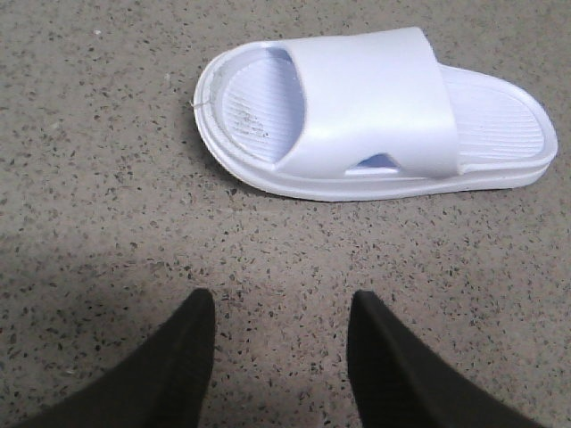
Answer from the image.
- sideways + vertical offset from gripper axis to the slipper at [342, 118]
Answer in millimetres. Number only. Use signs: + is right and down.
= +29, -33
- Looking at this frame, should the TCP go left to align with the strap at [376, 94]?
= Nope
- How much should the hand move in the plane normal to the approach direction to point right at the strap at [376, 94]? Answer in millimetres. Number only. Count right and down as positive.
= +47, -43
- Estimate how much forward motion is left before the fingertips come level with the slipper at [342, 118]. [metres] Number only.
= 0.115
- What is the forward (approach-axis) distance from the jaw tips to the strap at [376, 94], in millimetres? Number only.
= 126
